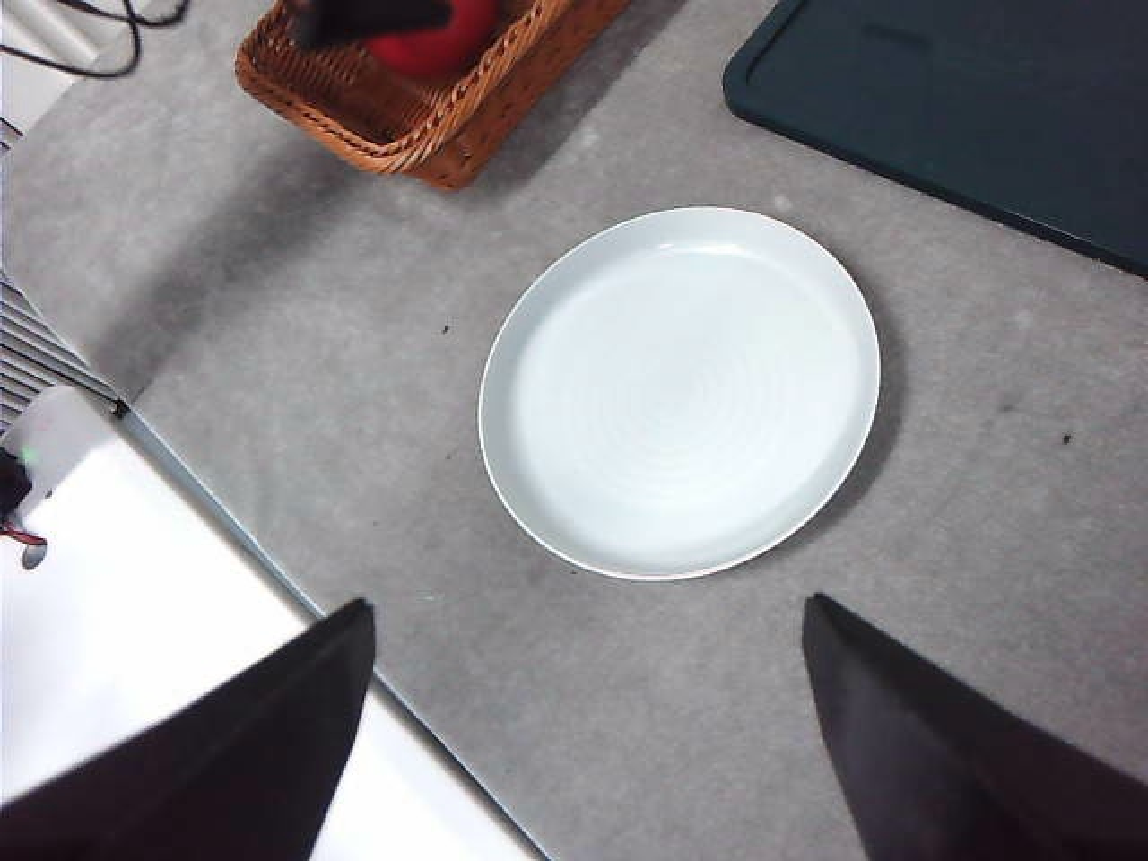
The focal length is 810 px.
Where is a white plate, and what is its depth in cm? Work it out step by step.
Pixel: (684, 375)
Edges: (481, 393), (876, 393)
Size in the image = 876 − 481 = 395 px
True size ≈ 18.4 cm
Distance from the camera = focal length × true size ÷ size in the image = 810 × 18.4 ÷ 395 = 37.7 cm
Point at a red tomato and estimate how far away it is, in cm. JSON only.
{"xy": [420, 52], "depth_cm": 48.2}
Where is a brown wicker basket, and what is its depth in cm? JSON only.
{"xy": [476, 115], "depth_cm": 44.4}
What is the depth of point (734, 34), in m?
0.46
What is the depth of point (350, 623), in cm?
11.2
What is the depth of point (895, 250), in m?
0.37
